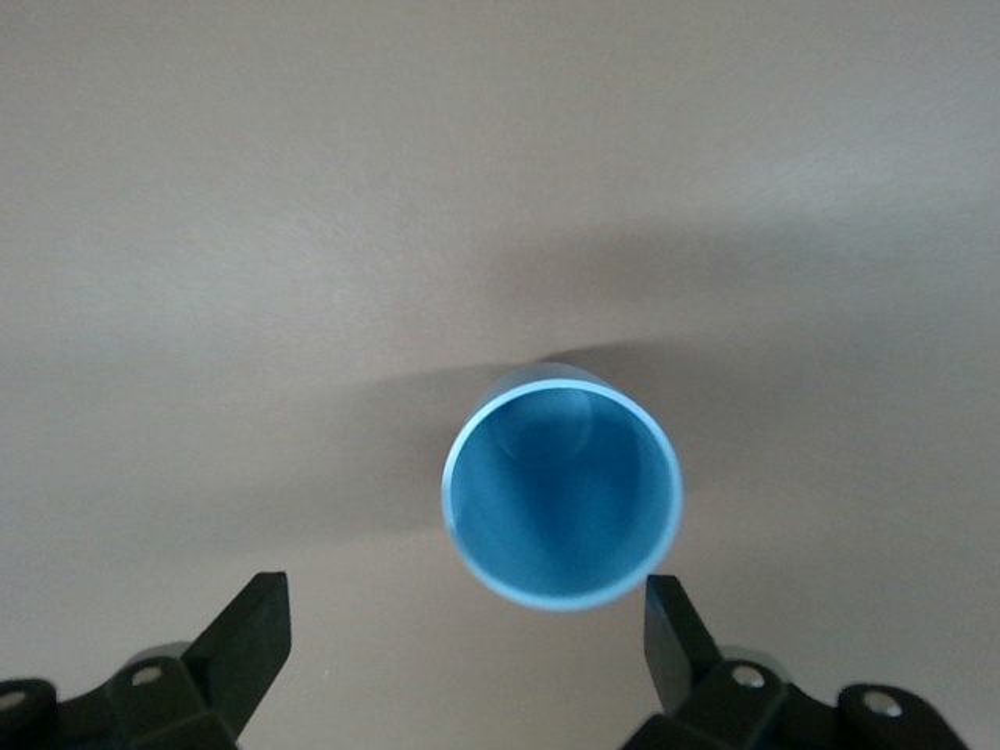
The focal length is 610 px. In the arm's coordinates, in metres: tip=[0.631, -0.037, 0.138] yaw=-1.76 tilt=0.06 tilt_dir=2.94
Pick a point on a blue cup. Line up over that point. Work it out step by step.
Blue cup: at (560, 485)
Where the gripper would land: (472, 561)
Offset right in the image ~ 0.035 m
Offset up in the image ~ -0.002 m
Image right, in the arm's axes = (cos(yaw), sin(yaw)) = (cos(-1.76), sin(-1.76)) = (-0.188, -0.982)
Image up, in the arm's axes = (-sin(yaw), cos(yaw)) = (0.982, -0.188)
Move = offset right * image right + offset up * image up = 0.035 * (-0.188, -0.982) + (-0.002) * (0.982, -0.188) = (-0.009, -0.034) m
Goal = tip + move = (0.631, -0.037) + (-0.009, -0.034) = (0.622, -0.071) m
Length of the move = sqrt((-0.009)**2 + (-0.034)**2) = 0.035 m
Already lined up (within 0.02 m)? 0.035 >= 0.02, so no
